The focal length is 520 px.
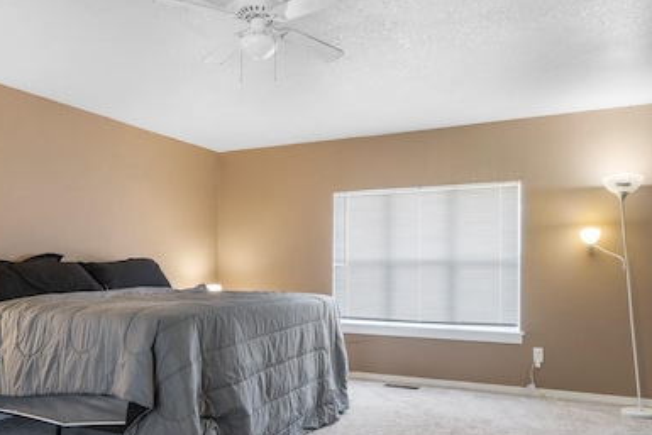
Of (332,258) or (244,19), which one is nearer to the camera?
(244,19)

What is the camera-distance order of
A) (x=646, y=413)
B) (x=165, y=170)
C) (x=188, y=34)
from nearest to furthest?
(x=188, y=34) < (x=646, y=413) < (x=165, y=170)

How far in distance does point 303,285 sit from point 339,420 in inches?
77.3

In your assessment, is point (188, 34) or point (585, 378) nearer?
point (188, 34)

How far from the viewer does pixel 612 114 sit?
4.19 metres

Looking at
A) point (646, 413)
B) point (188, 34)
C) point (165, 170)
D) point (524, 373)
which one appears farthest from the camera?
point (165, 170)

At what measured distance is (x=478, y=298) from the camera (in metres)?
4.61

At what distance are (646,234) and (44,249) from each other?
4.59 metres

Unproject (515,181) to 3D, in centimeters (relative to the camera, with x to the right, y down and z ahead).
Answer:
(162, -30, 451)

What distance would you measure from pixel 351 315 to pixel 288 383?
2.12 meters

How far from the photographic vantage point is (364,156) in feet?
16.9

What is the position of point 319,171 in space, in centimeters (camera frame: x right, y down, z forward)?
(-7, -45, 537)

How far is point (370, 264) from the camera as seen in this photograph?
16.8 ft

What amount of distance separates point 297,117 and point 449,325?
7.51 feet

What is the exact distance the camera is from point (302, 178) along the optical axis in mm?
5441

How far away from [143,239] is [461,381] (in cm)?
315

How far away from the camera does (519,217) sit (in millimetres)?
4484

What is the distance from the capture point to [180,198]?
17.5ft

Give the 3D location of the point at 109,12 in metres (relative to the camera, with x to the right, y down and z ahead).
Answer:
(-1.09, -1.02, 2.70)

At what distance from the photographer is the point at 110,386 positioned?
8.15ft

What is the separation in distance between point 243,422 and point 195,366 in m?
0.48

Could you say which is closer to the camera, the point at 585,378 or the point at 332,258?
the point at 585,378

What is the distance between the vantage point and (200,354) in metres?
2.49
